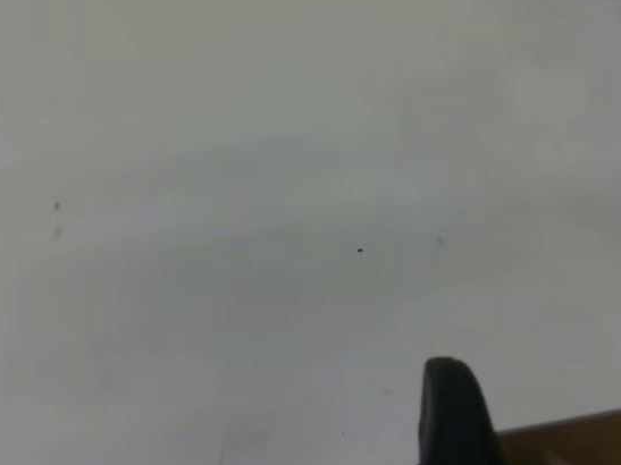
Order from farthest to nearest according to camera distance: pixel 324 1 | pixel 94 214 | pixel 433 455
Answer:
pixel 324 1
pixel 94 214
pixel 433 455

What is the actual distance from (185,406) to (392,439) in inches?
5.08

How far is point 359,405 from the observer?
1.422ft

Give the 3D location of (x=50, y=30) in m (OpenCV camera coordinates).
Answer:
(-0.201, -0.157, 0.547)

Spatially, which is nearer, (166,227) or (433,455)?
(433,455)

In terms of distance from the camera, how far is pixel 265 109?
1.717 ft

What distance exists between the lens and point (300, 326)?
1.489 ft

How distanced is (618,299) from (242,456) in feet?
0.876

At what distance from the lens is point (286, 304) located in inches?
18.11

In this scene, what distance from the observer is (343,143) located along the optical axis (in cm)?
51.3

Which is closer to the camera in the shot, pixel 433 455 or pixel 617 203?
pixel 433 455

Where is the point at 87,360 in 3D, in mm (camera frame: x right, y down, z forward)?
(-141, 81, 441)

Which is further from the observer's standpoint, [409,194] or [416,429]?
[409,194]

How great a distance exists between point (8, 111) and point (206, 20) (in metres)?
0.164

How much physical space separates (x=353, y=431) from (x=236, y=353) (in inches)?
3.49

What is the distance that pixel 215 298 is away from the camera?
1.510ft

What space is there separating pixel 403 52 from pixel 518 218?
0.527 ft

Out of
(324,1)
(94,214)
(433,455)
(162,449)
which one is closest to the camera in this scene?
(433,455)

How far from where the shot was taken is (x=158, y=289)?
1.515 feet

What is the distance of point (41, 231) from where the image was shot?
477 millimetres

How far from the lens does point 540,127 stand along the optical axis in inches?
20.56

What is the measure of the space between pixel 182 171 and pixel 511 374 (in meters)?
0.264

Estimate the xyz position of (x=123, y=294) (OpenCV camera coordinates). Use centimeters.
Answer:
(-12.4, 4.1, 46.0)
